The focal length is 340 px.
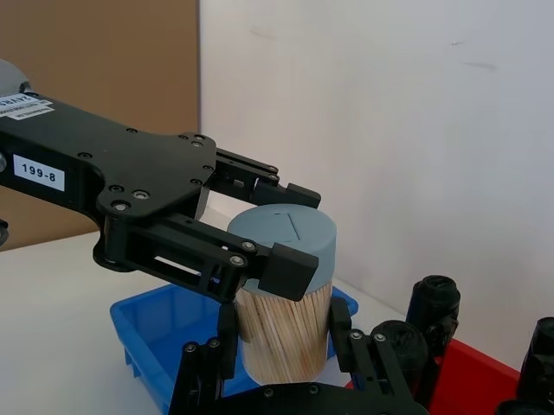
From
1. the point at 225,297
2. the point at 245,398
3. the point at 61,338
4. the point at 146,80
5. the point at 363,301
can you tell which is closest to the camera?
the point at 245,398

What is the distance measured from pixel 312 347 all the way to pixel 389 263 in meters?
0.402

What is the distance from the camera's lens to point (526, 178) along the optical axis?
368mm

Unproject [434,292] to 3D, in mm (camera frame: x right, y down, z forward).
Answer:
(136, 72, 289)

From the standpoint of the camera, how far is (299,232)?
5.59 inches

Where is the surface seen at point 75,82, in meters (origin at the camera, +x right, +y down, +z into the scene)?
(-0.362, -0.228, 0.612)

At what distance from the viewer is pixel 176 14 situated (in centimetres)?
68.8

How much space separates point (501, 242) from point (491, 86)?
180mm

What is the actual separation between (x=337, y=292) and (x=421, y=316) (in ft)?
0.486

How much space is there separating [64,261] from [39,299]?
0.100 m

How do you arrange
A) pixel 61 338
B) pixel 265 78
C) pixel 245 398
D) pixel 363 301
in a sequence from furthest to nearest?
pixel 265 78 → pixel 363 301 → pixel 61 338 → pixel 245 398

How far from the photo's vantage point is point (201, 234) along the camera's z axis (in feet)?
0.393

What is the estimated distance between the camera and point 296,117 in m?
0.590

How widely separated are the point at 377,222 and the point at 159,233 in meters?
0.448

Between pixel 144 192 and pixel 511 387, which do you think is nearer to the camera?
pixel 144 192

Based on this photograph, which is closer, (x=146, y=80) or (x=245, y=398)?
(x=245, y=398)

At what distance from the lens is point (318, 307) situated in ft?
0.477

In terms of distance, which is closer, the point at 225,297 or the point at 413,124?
the point at 225,297

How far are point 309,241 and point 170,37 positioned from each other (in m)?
0.704

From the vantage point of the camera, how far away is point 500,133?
1.238 feet

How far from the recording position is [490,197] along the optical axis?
1.306ft

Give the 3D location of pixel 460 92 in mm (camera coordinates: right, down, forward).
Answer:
(218, -136, 399)

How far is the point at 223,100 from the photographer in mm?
726
